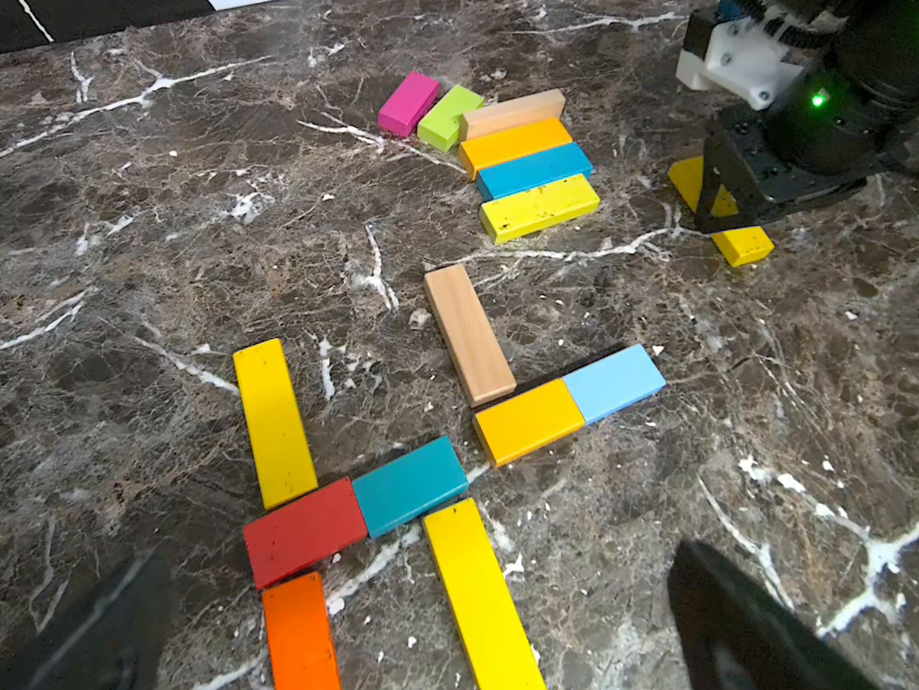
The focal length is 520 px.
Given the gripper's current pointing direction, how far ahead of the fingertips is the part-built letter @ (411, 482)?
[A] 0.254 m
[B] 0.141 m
B
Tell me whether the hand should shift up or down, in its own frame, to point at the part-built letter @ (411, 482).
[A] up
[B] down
B
